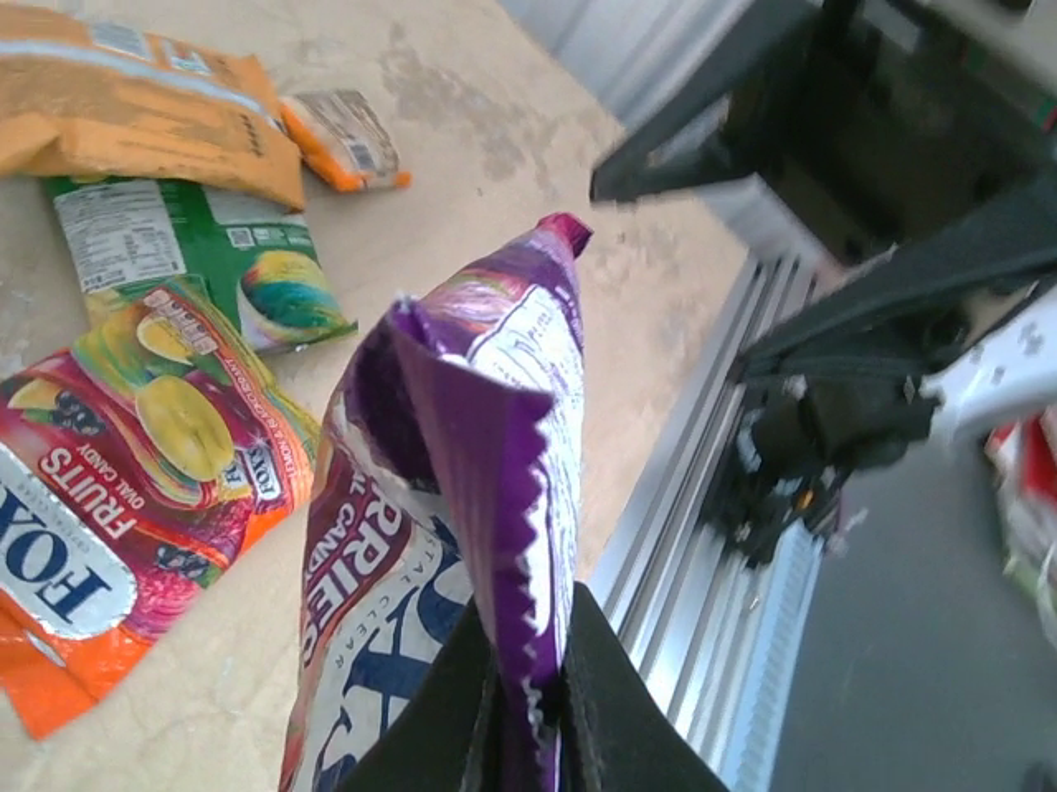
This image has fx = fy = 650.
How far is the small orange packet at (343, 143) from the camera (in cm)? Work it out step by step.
Physical span ≈ 8.4 cm
Edge pixels: (313, 91), (371, 191)
Apparent span = √((371 − 313)² + (191 − 91)²) = 116 px
Distance = focal length × physical span ÷ apparent span = 650 × 8.4 ÷ 116 = 47.1 cm
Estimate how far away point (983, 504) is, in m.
0.728
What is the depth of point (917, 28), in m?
0.168
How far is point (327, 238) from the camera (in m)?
0.425
